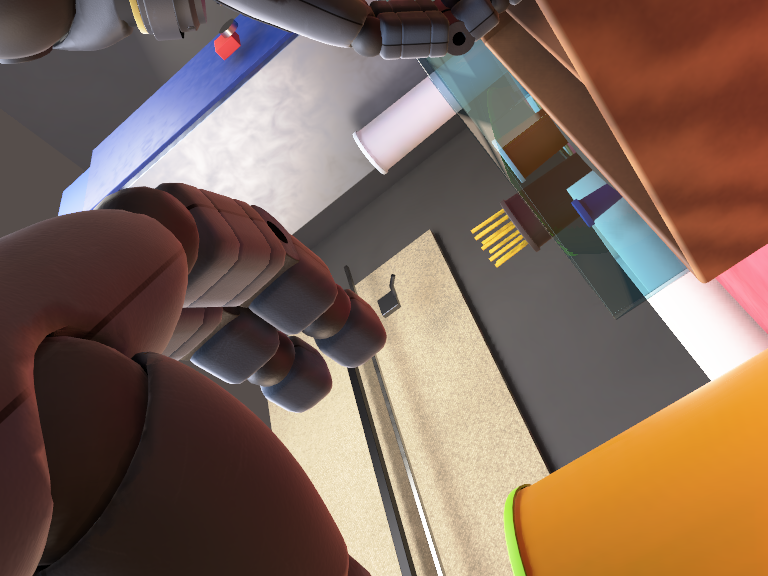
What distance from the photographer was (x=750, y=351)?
0.777 m

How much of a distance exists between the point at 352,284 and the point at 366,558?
3.317ft

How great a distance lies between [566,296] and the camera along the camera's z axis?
221.9cm

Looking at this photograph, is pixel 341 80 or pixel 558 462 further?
pixel 558 462

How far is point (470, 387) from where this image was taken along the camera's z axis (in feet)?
7.267

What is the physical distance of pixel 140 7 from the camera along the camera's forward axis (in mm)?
305

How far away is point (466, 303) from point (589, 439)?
2.258 ft

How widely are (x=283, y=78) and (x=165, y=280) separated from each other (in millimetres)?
1465

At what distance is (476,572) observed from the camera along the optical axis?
1867 millimetres

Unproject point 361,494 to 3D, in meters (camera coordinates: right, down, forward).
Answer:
(-0.072, 0.660, 2.248)

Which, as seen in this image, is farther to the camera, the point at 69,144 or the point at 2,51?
the point at 69,144

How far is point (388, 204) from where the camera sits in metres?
3.076

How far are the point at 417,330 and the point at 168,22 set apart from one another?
221.3cm

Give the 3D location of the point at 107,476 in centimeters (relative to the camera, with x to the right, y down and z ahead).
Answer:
(-2.6, 1.8, 6.7)

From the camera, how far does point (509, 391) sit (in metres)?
2.122

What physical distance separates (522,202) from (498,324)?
3.821 feet

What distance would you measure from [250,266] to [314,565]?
69mm

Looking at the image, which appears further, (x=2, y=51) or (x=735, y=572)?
(x=735, y=572)

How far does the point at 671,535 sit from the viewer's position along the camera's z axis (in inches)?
16.99

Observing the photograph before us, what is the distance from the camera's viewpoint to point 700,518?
42.7 centimetres

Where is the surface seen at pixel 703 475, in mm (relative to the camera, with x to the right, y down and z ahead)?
(202, 118, 444)

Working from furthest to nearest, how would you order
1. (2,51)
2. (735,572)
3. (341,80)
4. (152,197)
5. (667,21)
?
1. (341,80)
2. (735,572)
3. (2,51)
4. (667,21)
5. (152,197)

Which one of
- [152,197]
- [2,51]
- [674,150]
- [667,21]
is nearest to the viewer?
[152,197]
